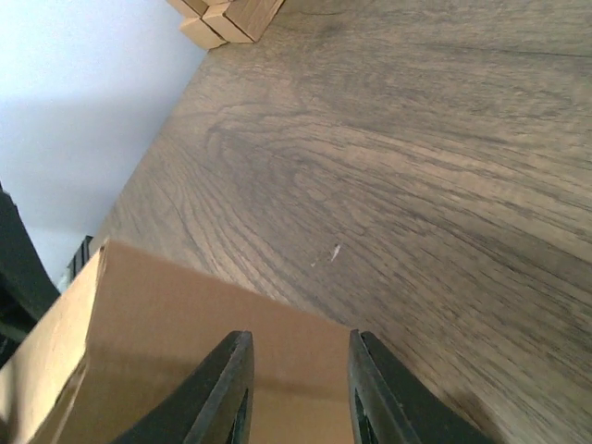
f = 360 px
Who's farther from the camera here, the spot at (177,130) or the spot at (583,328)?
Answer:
spot at (177,130)
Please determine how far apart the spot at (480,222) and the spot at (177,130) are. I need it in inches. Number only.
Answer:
19.0
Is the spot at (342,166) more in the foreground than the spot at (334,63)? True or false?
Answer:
true
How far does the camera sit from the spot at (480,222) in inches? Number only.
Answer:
6.4
